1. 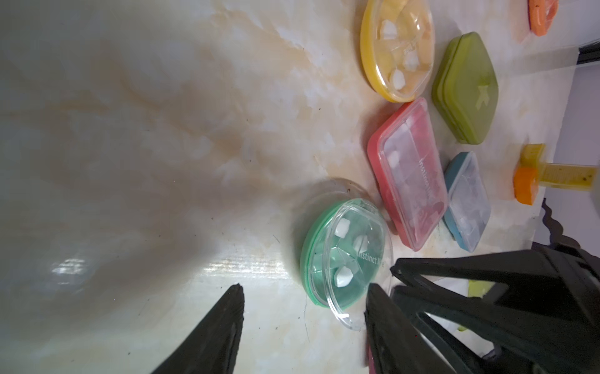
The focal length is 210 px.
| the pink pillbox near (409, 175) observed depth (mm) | 162 |
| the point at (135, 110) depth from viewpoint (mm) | 87 |
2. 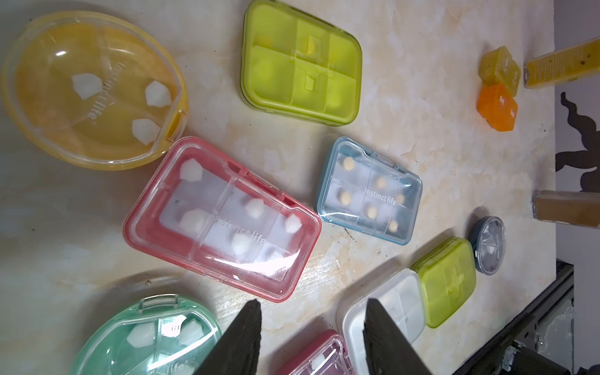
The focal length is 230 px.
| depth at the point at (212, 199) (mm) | 150 |
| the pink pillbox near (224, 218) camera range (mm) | 151 |
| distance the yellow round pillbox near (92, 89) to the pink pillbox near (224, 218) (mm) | 95 |
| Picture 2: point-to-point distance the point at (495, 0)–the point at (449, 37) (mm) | 136 |
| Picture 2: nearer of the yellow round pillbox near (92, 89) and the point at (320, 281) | yellow round pillbox near (92, 89) |
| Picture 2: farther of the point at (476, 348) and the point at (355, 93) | point at (476, 348) |
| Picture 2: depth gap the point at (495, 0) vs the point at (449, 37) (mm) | 46 |
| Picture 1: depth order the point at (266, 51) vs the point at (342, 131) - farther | point at (342, 131) |
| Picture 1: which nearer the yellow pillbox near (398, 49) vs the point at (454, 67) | yellow pillbox near (398, 49) |
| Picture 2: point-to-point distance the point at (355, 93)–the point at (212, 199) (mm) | 137 |
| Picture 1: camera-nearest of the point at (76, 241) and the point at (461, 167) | point at (76, 241) |
